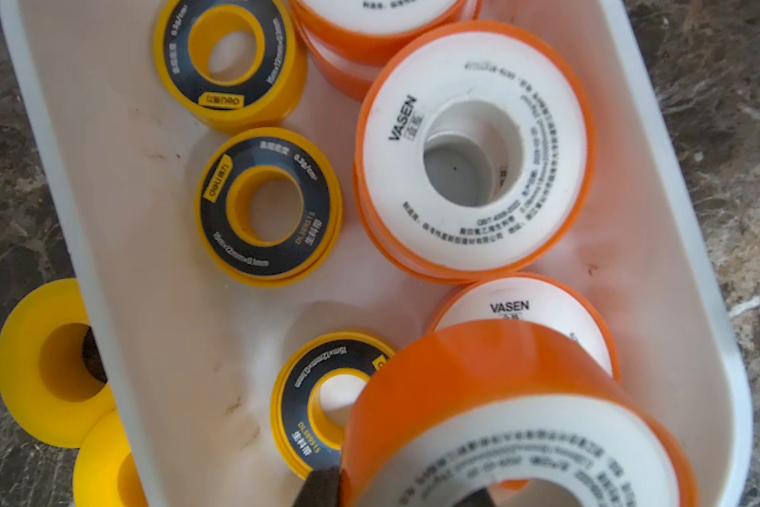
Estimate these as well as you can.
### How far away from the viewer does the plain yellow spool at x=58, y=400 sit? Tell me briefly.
Close to 159 mm.

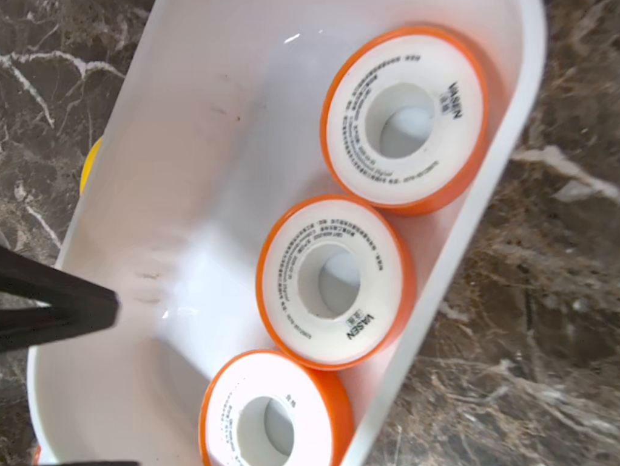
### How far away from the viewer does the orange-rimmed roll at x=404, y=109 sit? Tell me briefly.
Close to 189 mm.

